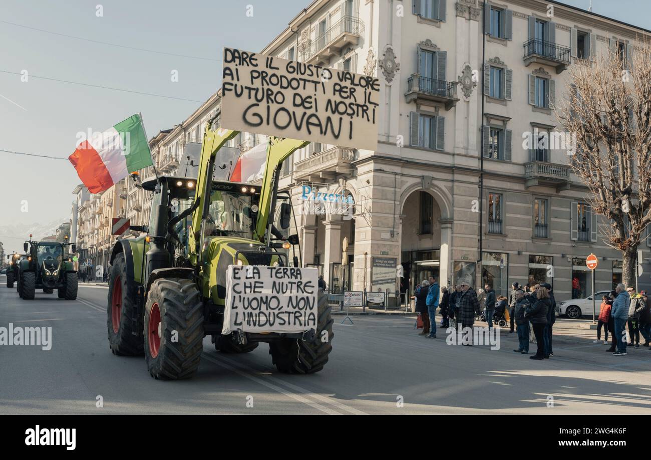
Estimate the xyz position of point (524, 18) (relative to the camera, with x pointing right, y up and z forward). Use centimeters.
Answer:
(1146, 1218, 3319)

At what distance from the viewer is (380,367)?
32.7 ft

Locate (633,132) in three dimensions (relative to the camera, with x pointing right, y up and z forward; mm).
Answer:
(11938, 3779, 22312)

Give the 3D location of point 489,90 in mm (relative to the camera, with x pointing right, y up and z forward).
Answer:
(9098, 7737, 31906)

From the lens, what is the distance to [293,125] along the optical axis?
26.5 feet

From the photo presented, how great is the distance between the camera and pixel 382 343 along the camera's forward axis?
14.3 metres

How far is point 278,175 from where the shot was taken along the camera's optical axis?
27.8 ft

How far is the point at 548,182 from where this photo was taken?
107 ft

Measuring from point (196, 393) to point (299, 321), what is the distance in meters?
1.58

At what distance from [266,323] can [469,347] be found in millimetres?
9421

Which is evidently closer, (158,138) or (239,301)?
(239,301)

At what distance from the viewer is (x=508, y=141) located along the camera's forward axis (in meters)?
32.3

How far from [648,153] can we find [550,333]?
11289 millimetres

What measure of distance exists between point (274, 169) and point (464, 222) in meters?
23.7

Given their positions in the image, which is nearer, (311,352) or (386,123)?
(311,352)

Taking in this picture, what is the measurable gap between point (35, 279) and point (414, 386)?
2368 cm

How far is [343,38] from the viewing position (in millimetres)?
30344

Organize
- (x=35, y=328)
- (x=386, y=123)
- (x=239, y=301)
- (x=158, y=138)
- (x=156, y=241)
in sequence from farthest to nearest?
(x=158, y=138), (x=386, y=123), (x=35, y=328), (x=156, y=241), (x=239, y=301)

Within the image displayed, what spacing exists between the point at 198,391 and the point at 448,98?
2597cm

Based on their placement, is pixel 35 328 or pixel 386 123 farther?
pixel 386 123

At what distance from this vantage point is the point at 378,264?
28.8 metres

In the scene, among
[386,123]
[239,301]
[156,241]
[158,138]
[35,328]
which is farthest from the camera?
[158,138]

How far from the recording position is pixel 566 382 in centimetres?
970
